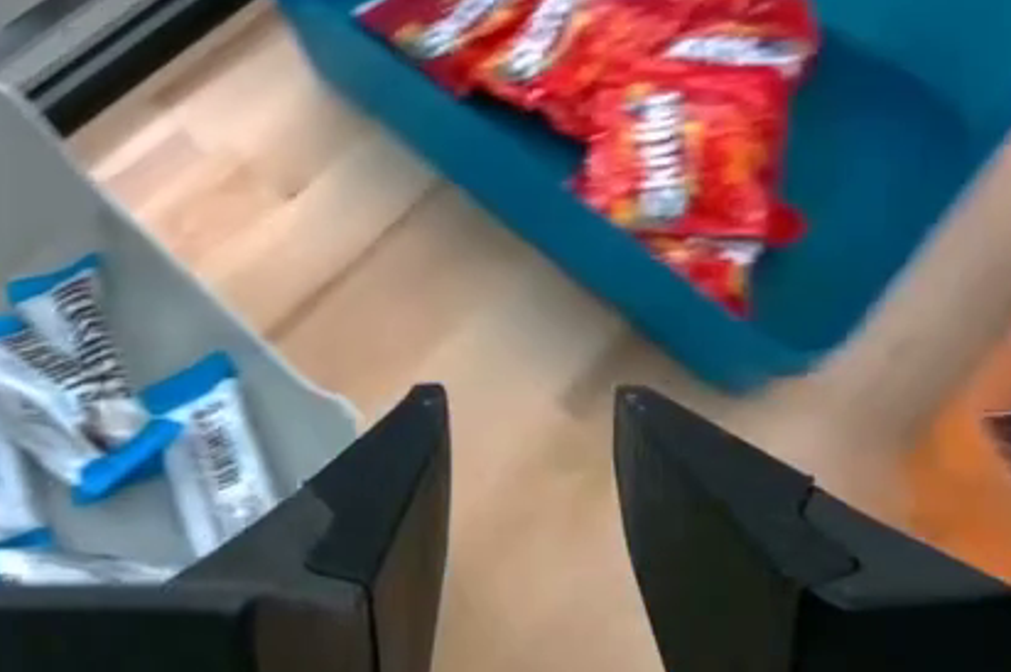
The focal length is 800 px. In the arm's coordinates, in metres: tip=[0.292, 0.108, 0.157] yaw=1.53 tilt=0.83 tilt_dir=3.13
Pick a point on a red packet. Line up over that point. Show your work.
Red packet: at (457, 3)
Where the gripper would land: (510, 577)
Offset right in the image: about -0.015 m
Offset up in the image: about 0.230 m
Image right, in the arm's axes = (cos(yaw), sin(yaw)) = (cos(1.53), sin(1.53)) = (0.041, 0.999)
Image up, in the arm's axes = (-sin(yaw), cos(yaw)) = (-0.999, 0.041)
Move = offset right * image right + offset up * image up = -0.015 * (0.041, 0.999) + 0.230 * (-0.999, 0.041) = (-0.230, -0.006) m
New position = tip + move = (0.292, 0.108) + (-0.230, -0.006) = (0.062, 0.102) m
Distance to move = sqrt((-0.230)^2 + (-0.006)^2) = 0.230 m
Lined up to begin with (within 0.02 m)? 0.230 >= 0.02, so no
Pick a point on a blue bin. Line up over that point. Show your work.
Blue bin: at (958, 13)
Where the gripper would land: (510, 577)
Offset right in the image: about 0.176 m
Offset up in the image: about 0.195 m
Image right, in the arm's axes = (cos(yaw), sin(yaw)) = (cos(1.53), sin(1.53)) = (0.041, 0.999)
Image up, in the arm's axes = (-sin(yaw), cos(yaw)) = (-0.999, 0.041)
Move = offset right * image right + offset up * image up = 0.176 * (0.041, 0.999) + 0.195 * (-0.999, 0.041) = (-0.188, 0.184) m
New position = tip + move = (0.292, 0.108) + (-0.188, 0.184) = (0.104, 0.292) m
Distance to move = sqrt((-0.188)^2 + 0.184^2) = 0.263 m
Lined up to begin with (within 0.02 m)? 0.263 >= 0.02, so no
